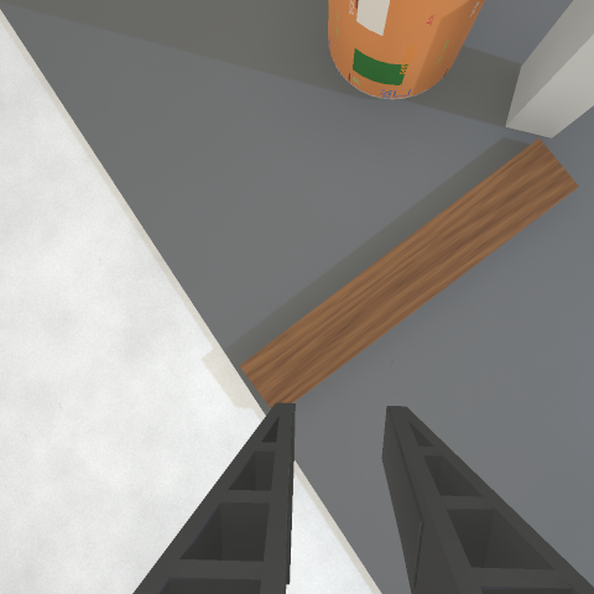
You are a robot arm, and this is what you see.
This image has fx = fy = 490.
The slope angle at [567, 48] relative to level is 90 degrees.
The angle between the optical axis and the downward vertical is 4 degrees.
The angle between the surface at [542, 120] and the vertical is 0 degrees.
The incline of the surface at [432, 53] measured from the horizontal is 90 degrees.
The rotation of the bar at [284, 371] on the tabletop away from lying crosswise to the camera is 37 degrees.
